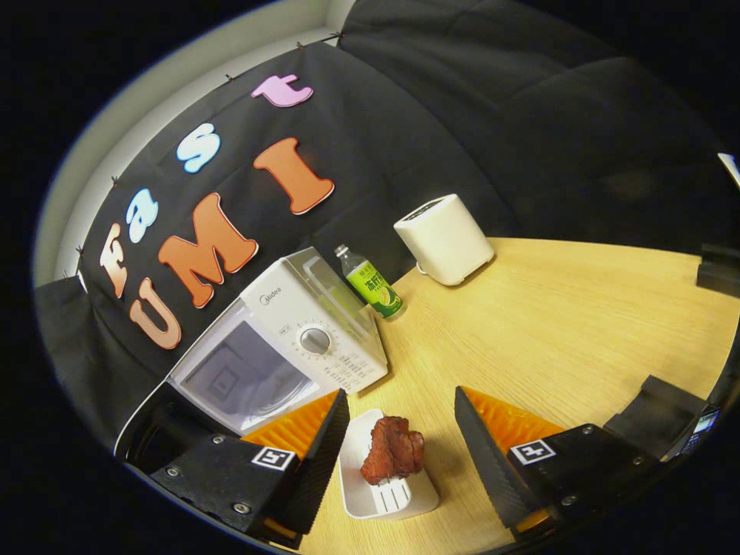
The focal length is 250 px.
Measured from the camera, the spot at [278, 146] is 26 in away.
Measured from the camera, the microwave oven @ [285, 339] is 12 in away.
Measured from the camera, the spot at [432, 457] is 7 in away.
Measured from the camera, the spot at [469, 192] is 29 in away.
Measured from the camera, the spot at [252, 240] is 28 in away.
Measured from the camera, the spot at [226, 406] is 16 in away.
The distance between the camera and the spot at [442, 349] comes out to 13 in.
